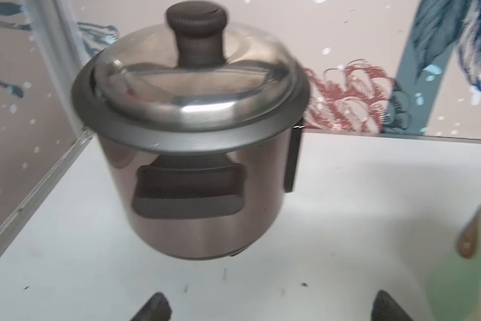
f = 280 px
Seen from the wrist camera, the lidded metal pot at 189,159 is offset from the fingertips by 55 mm left.
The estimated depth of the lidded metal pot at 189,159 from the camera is 199 mm.
